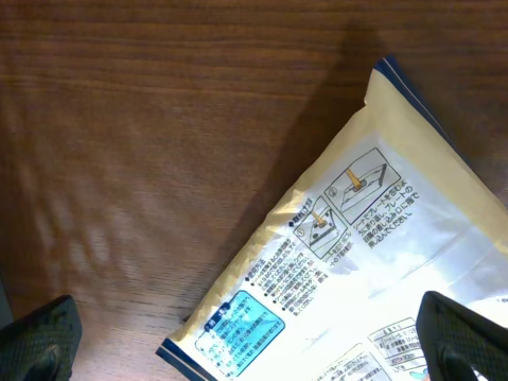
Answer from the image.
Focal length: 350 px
**Question:** Does the bag at (388, 228) lie closer than 0.1 meters to the tips of the claw? True or false?
**Answer:** True

